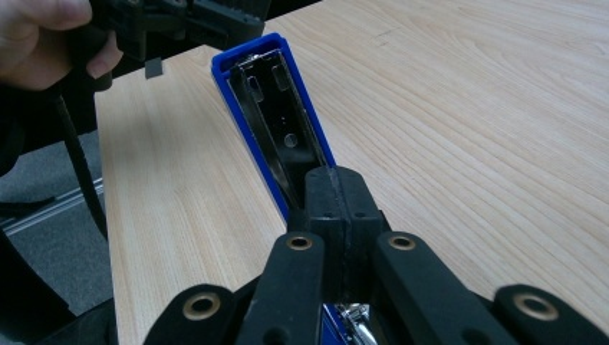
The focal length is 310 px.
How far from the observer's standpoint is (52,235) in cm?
107.9

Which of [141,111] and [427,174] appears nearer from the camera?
[427,174]

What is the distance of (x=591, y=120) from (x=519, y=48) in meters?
0.108

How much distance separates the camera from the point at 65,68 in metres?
0.204

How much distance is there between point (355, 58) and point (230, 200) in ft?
0.666

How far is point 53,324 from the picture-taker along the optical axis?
36.3 cm

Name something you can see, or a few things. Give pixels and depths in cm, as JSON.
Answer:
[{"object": "stapler", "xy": [270, 92], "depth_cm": 9.3}]

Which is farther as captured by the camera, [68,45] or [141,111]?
[141,111]

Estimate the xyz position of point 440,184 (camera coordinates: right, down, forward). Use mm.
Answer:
(87, 8, 198)

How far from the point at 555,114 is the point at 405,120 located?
4.09 inches

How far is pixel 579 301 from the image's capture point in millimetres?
142

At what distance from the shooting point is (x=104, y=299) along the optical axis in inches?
34.87

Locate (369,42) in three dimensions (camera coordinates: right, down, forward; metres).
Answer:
(0.073, -0.143, 0.342)

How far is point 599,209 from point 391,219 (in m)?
0.111

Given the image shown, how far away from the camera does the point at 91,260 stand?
98.4 centimetres

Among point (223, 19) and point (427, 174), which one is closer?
point (223, 19)

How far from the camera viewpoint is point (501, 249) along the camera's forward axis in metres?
0.163

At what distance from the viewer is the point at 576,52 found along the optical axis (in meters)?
0.270
